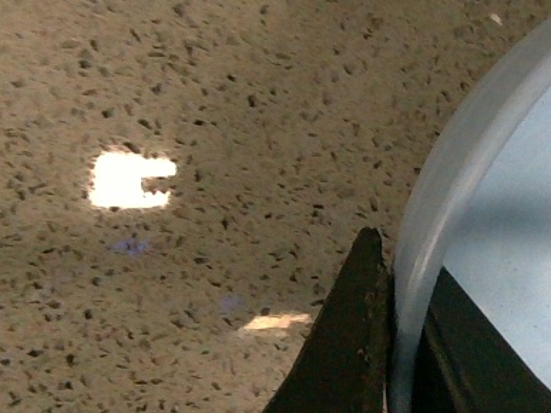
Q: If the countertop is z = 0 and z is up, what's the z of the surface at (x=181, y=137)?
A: around 0 millimetres
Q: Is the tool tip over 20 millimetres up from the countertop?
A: yes
